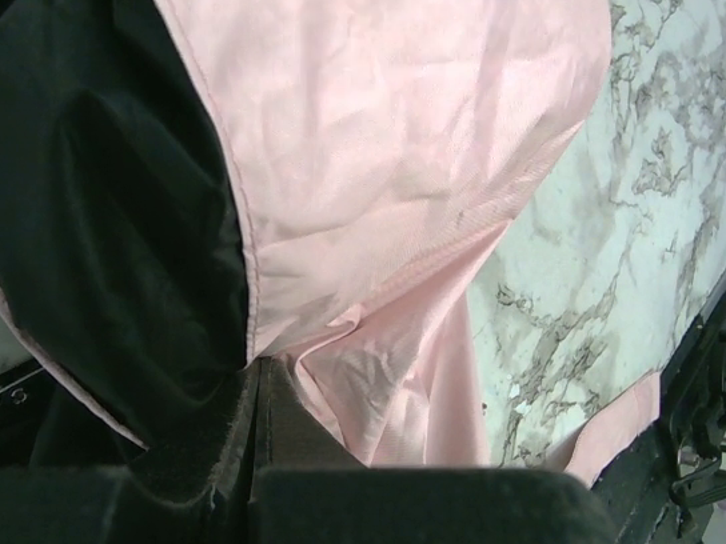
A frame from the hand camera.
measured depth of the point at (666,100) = 15.4 inches.
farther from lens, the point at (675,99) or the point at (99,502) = The point at (675,99).
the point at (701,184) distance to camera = 17.2 inches.
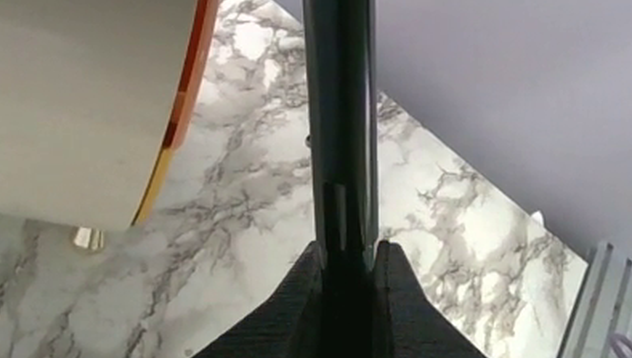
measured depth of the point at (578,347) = 26.4 inches.
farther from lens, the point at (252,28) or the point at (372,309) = The point at (252,28).
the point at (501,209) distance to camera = 29.1 inches.
